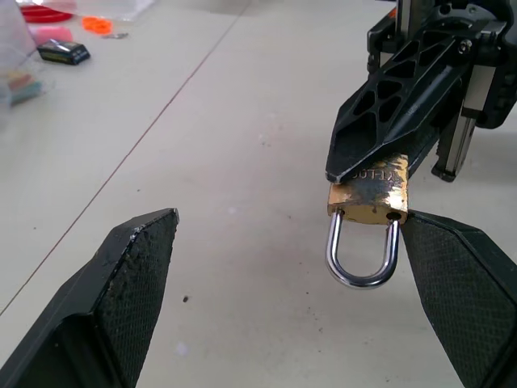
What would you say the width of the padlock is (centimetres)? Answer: 2.3 cm
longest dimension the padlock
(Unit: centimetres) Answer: 3.7 cm
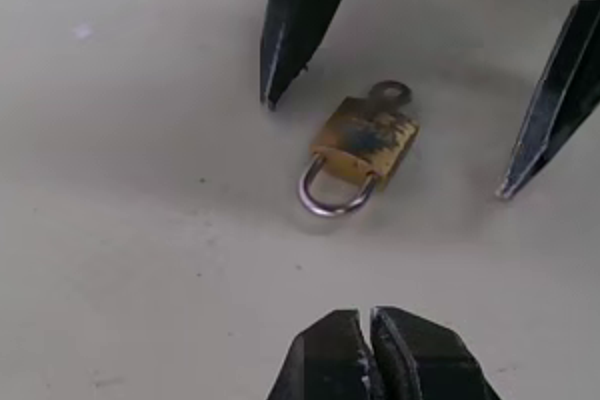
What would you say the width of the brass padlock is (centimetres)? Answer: 2.4 cm
